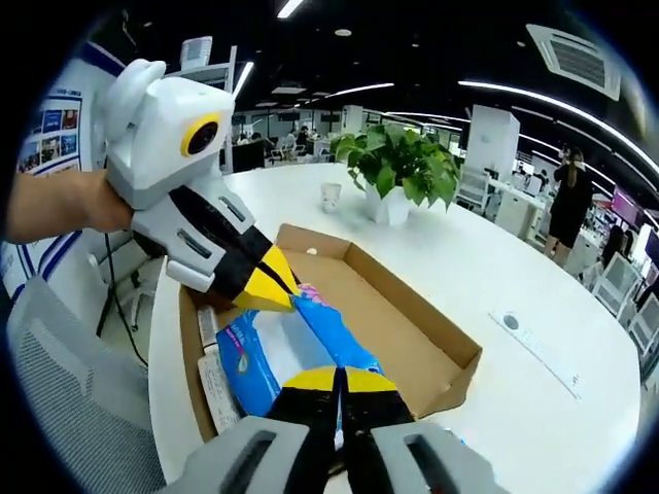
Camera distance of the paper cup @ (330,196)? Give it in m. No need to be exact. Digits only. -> 0.68
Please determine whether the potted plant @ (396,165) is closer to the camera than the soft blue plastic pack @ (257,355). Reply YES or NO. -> NO
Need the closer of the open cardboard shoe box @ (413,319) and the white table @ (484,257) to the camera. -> open cardboard shoe box
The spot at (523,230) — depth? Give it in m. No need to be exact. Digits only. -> 2.15
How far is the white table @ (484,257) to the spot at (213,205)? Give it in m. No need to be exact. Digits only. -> 0.64
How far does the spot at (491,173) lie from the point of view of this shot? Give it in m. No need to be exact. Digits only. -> 3.77
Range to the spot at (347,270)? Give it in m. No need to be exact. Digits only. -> 0.39
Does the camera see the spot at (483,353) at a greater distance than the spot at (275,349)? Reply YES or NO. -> YES
